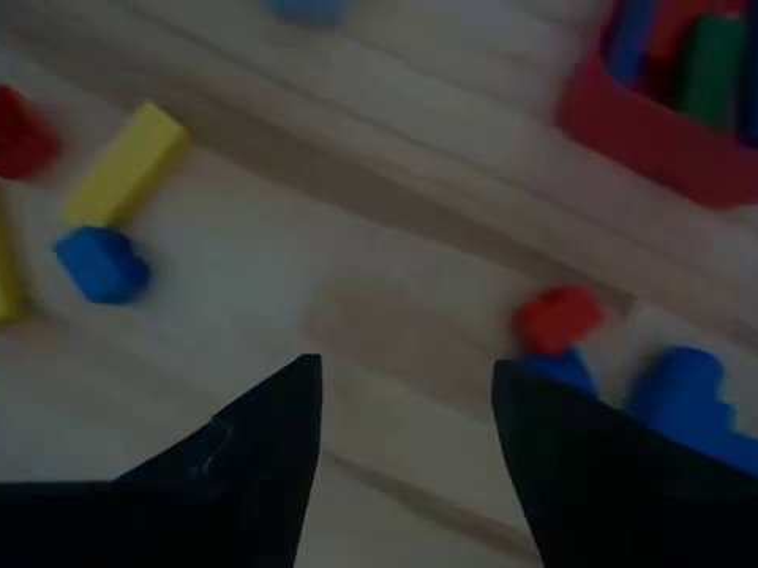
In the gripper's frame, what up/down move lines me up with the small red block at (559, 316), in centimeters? Down 3.8 centimeters.
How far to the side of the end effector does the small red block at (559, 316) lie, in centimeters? Right 7.7 centimeters.
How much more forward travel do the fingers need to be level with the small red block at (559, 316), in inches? 4.6 inches.
